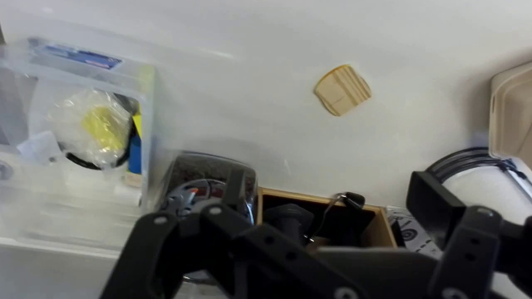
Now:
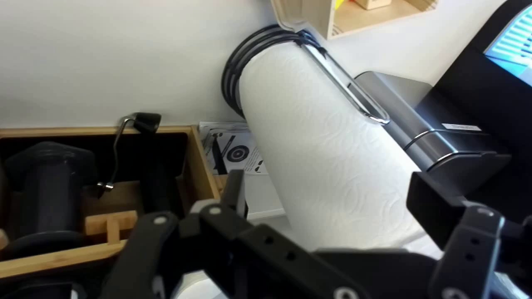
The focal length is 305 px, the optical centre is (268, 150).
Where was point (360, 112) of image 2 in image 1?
out of view
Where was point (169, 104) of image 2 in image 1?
[370, 189]
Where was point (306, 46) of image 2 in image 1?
[509, 172]
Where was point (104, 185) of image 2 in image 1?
[309, 238]
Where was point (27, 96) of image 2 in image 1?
[289, 172]
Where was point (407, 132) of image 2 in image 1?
out of view
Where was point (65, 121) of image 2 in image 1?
[300, 189]
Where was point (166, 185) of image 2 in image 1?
hidden
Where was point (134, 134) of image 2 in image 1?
[341, 206]
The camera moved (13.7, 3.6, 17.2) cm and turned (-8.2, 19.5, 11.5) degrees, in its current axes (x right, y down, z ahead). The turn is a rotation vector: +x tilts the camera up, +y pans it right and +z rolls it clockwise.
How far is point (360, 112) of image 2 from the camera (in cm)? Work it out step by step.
Same point in image 1: out of view, so can't triangulate
Depth by eye ≈ 31.1 cm
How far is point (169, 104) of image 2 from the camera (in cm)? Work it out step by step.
Same point in image 1: (370, 189)
Lens distortion: small
With the camera's turn undone = (370, 189) rotated by (8.2, -19.5, -11.5) degrees = (264, 134)
Parallax in x = 264 − 169 = 95 px
Pixels from centre = 264 − 268 = -4 px
Depth = (focal length × move right − pixels from centre × move ahead) / parallax = (305 × 13.7 − (-4) × 17.2) / 95 = (4178.5 − (-68.8)) / 95 = 4247.3 / 95 = 44.7 cm
